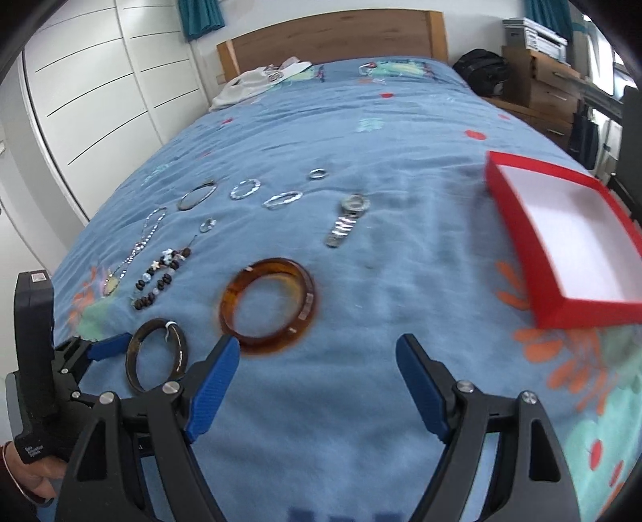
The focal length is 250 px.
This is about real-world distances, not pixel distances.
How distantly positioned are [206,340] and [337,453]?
121 millimetres

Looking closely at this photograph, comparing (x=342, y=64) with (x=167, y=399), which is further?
(x=342, y=64)

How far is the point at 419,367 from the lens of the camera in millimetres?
84

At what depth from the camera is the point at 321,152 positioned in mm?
324

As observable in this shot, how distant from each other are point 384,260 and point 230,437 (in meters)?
0.159

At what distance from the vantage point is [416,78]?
803 millimetres

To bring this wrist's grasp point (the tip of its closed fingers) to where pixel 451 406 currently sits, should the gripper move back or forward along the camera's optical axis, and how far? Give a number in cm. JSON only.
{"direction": "back", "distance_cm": 6.7}

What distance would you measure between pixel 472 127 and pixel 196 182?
52.3cm

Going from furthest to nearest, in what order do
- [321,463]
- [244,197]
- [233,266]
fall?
1. [244,197]
2. [233,266]
3. [321,463]

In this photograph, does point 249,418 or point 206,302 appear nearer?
point 249,418

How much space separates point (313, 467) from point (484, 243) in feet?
0.653

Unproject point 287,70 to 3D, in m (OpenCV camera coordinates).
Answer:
(-0.163, -1.071, 0.992)

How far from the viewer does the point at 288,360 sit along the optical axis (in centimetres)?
14.3

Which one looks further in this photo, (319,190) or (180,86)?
(180,86)

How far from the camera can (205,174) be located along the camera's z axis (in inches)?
14.77

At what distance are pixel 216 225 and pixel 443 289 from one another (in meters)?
0.234

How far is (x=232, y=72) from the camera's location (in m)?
1.281

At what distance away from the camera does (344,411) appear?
0.117 m

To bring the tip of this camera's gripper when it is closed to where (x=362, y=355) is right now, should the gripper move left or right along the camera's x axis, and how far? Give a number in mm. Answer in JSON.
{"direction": "right", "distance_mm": 25}

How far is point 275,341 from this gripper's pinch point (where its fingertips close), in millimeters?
38

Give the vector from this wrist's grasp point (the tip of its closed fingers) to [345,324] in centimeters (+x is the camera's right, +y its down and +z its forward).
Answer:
(1.6, -0.3, 2.1)

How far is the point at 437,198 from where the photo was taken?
0.698 feet

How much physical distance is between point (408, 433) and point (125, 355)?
0.792ft

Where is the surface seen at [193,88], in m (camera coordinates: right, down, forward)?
(-0.940, -1.381, 1.310)

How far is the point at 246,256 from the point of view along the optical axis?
0.695 feet

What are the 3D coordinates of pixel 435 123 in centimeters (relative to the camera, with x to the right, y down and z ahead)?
(22.7, -28.4, 37.5)

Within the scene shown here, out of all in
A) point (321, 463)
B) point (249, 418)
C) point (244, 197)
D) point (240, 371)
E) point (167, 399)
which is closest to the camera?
point (167, 399)
